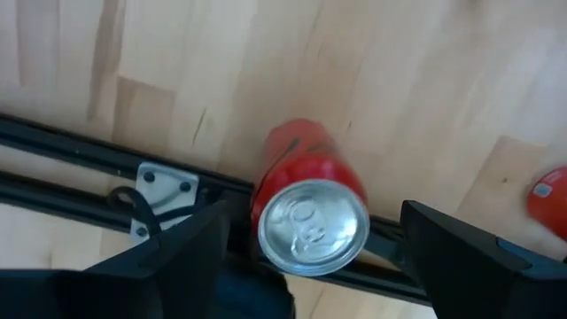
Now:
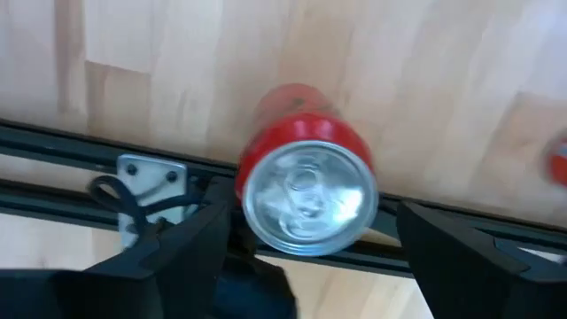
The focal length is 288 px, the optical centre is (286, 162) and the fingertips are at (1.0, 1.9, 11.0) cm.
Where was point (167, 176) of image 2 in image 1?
[181, 186]
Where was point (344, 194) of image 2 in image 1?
[341, 225]
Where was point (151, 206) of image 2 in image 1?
[164, 215]
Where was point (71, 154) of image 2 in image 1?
[95, 159]
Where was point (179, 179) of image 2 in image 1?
[191, 190]
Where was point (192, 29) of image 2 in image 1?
[217, 59]
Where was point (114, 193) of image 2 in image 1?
[131, 202]
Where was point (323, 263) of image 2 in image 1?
[318, 279]
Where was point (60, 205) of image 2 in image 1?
[74, 204]
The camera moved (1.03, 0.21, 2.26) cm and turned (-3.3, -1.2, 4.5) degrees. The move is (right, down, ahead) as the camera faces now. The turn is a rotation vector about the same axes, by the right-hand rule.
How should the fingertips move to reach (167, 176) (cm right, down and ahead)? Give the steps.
Same point in image 1: (181, 186)
Lens distortion: small
Corrected for the turn = (181, 186) rotated by (3.3, 1.2, -4.5) degrees = (190, 177)
Shift in x = 190 - 167 = 23 px
Pixels from centre = 190 - 286 = -96 px
Depth = (focal length · move right - pixels from centre · move ahead) / shift = (288 · 1.03 - (-96) · 2.26) / 23 = (296.64 - (-216.96)) / 23 = 513.6 / 23 = 22.3 cm
Right of the camera = (x - centre x) · depth / focal length = (167 - 286) · 22.3 / 288 = -9.2 cm
Down from the camera = (y - centre y) · depth / focal length = (176 - 162) · 22.3 / 288 = 1.1 cm
Offset = (right, down, depth) - fingertips = (-9.2, 1.1, 22.3) - (1.0, 1.9, 11.0) = (-10.2, -0.8, 11.3) cm
Would closing now pinch that exact spot? no
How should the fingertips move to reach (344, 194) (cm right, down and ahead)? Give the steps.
Same point in image 1: (341, 225)
Lens distortion: small
Corrected for the turn = (341, 225) rotated by (3.3, 1.2, -4.5) degrees = (351, 203)
Shift in y = 203 - 194 = 9 px, too small to triangulate
Depth ≈ 12.2 cm
Right of the camera = (x - centre x) · depth / focal length = (344 - 286) · 12.2 / 288 = 2.5 cm
Down from the camera = (y - centre y) · depth / focal length = (194 - 162) · 12.2 / 288 = 1.4 cm
Offset = (right, down, depth) - fingertips = (2.5, 1.4, 12.2) - (1.0, 1.9, 11.0) = (1.5, -0.5, 1.2) cm
Would closing now pinch that exact spot? maybe
